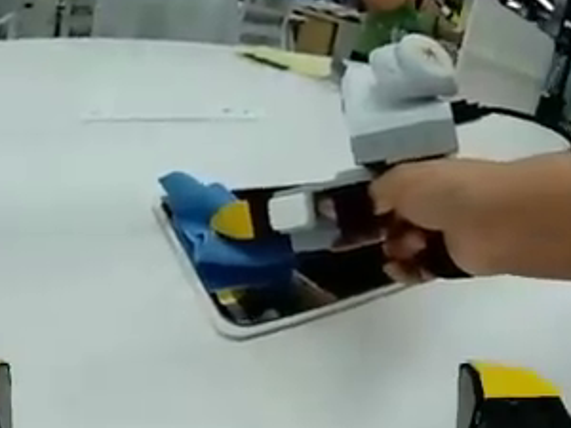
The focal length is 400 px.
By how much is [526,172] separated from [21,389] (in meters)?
0.289

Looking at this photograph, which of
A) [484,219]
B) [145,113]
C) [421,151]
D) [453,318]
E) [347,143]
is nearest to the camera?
[484,219]

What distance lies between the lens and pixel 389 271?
266 millimetres

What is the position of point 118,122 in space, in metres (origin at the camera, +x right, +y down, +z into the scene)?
(-0.214, -0.118, 0.480)

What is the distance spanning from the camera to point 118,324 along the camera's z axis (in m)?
0.230

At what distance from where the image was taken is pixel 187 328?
0.244 metres

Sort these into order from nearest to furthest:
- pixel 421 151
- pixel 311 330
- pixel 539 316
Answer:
1. pixel 421 151
2. pixel 311 330
3. pixel 539 316

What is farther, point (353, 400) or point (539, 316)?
point (539, 316)

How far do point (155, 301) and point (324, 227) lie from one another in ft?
0.399

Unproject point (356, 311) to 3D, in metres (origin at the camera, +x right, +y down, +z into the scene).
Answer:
(0.055, 0.073, 0.297)

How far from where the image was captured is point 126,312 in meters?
0.239

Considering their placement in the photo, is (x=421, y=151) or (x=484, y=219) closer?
(x=484, y=219)

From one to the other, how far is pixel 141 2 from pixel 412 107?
3.387 ft

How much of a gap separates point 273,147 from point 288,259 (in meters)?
0.254

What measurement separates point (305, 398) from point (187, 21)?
1118 mm

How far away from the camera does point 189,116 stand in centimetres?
54.2

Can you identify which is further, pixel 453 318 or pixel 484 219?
pixel 453 318

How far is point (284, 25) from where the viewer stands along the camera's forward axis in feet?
9.788

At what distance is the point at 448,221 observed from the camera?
20.9 cm

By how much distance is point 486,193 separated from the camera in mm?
191

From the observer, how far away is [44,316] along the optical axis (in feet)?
0.702

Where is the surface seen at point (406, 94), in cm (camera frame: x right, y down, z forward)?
(7.2, -6.8, 22.2)

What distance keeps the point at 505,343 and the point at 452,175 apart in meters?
0.191
